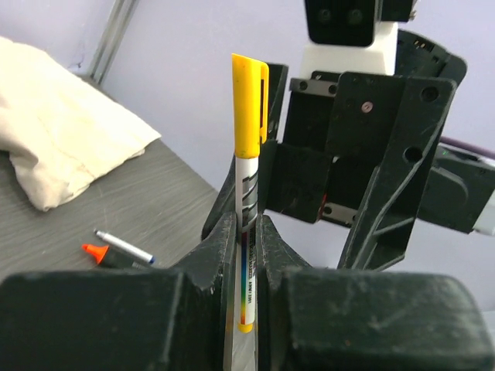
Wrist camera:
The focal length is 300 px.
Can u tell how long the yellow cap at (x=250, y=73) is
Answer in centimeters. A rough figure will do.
4 cm

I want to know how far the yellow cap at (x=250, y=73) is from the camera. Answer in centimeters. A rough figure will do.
12 cm

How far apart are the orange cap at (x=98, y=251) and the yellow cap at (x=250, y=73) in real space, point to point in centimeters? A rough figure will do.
32 cm

